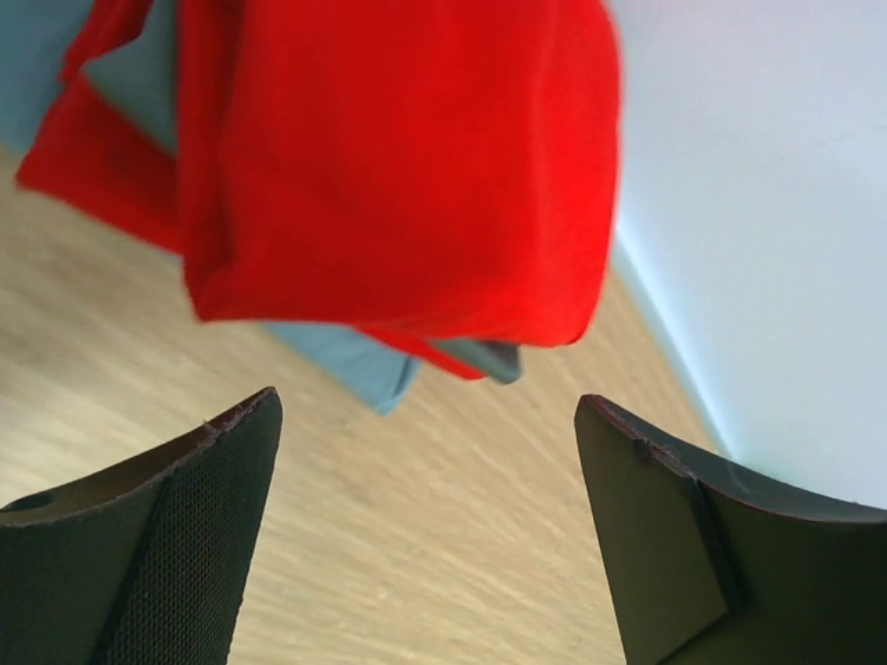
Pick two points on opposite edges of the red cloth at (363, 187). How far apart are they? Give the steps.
True size ≈ 24.8 cm
Endpoints: (33, 187), (614, 187)
Size in pixels = 614 - 33 = 581 px
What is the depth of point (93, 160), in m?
0.17
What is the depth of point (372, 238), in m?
0.17
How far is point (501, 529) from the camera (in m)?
0.42
